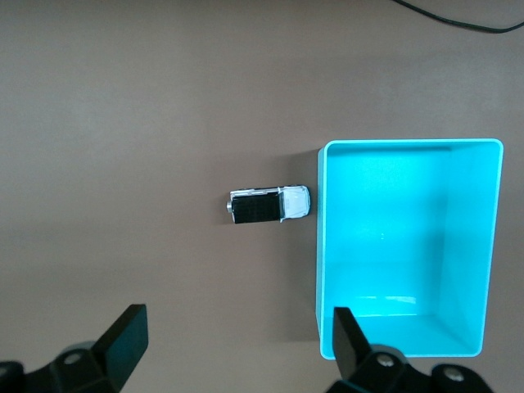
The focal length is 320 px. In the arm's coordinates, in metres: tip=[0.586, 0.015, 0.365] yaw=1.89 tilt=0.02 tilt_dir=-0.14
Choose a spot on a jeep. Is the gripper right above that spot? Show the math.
Jeep: at (268, 206)
Going straight down, the gripper lands at: (257, 207)
Offset right in the image ≈ 0.018 m
Offset up in the image ≈ 0.000 m
Image right, in the arm's axes = (cos(yaw), sin(yaw)) = (cos(1.89), sin(1.89)) = (-0.314, 0.949)
Image up, in the arm's axes = (-sin(yaw), cos(yaw)) = (-0.949, -0.314)
Move = offset right · image right + offset up · image up = 0.018 · (-0.314, 0.949) + 0.000 · (-0.949, -0.314) = (-0.006, 0.017) m
Target = tip + move = (0.586, 0.015) + (-0.006, 0.017) = (0.580, 0.032) m
Distance to move = √((-0.006)² + 0.017²) = 0.018 m
Lined up (within 0.02 m)? 0.018 < 0.02, so yes
